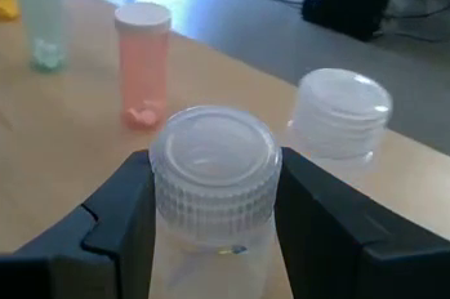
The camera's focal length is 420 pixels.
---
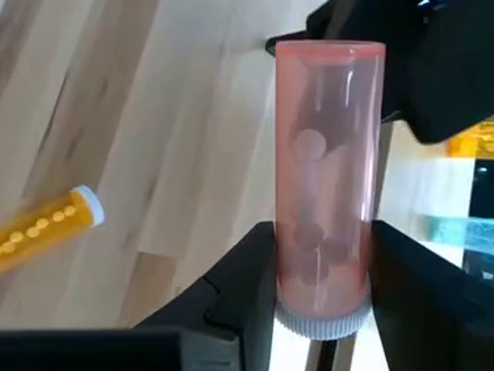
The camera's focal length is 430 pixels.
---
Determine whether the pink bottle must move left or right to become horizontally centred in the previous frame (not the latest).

Right

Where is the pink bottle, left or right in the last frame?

Right

